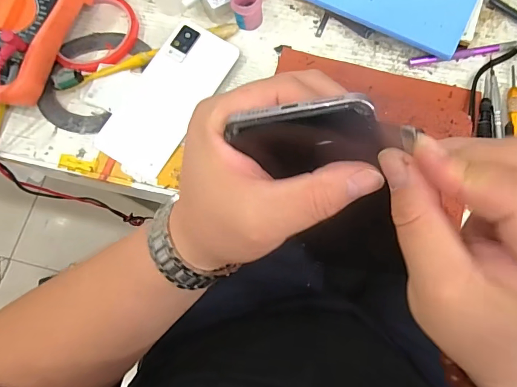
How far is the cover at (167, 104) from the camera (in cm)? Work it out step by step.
Endpoints: (212, 32), (121, 170)
Physical size ≈ 16.1 cm
Size in pixels = √((212 - 121)² + (170 - 32)²) = 165 px
Focal length ≈ 400 px
Distance = focal length · physical size / size in pixels = 400 · 16.1 / 165 = 39.0 cm
